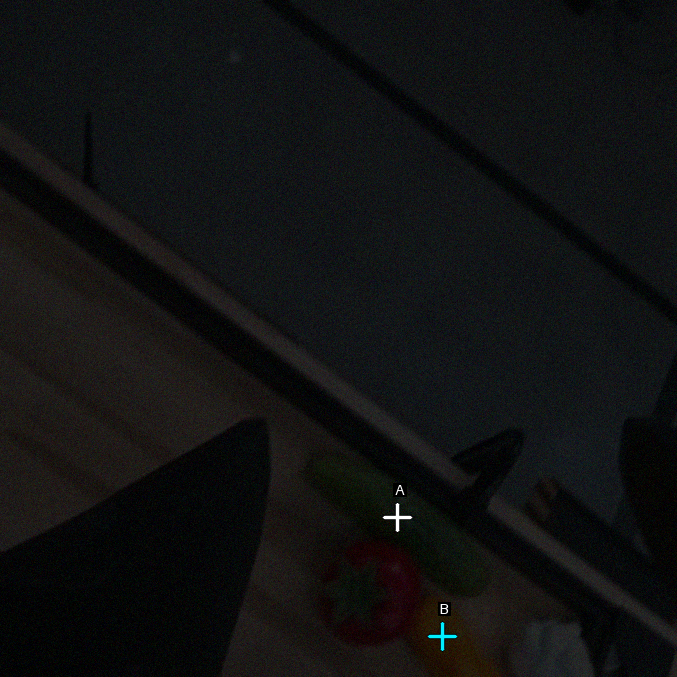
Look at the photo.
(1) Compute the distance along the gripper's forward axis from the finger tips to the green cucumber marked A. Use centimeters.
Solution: 27.7 cm
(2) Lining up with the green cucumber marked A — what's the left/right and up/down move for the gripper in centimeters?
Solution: left by 1.3 cm / down by 22.4 cm
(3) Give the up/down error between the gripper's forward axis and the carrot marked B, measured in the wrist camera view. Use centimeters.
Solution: down by 29.3 cm
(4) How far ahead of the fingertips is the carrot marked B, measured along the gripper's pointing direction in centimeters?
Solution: 23.5 cm
